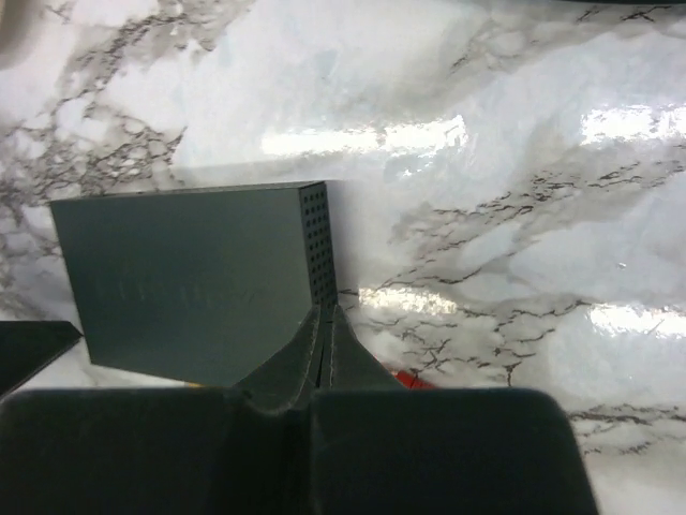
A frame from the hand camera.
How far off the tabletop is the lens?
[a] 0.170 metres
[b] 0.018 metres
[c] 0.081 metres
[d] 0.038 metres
a
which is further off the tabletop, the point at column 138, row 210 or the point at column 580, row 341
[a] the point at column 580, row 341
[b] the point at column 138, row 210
b
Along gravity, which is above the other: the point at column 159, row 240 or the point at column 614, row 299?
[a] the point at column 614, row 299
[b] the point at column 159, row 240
b
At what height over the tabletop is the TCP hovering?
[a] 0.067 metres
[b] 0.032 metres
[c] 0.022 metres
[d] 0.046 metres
d
